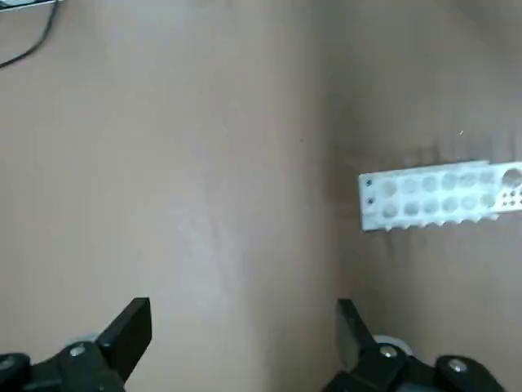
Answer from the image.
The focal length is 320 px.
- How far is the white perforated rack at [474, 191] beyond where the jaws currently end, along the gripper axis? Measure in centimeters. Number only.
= 31.6
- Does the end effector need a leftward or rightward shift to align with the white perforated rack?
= right
